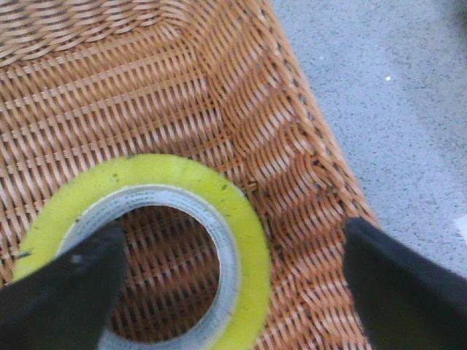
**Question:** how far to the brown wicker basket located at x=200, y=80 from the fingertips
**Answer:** Roughly 6.6 inches.

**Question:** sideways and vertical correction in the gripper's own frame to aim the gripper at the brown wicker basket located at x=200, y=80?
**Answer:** 0.8 inches left, 1.4 inches up.

